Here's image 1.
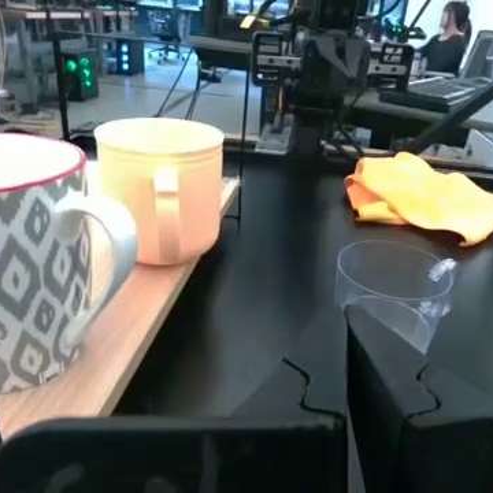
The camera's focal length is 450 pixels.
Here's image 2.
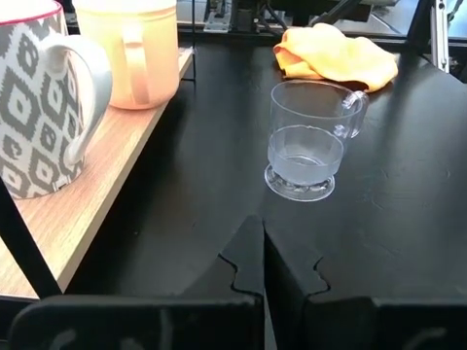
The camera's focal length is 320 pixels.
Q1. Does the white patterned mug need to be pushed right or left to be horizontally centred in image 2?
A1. Right

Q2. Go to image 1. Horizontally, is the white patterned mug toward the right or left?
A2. Left

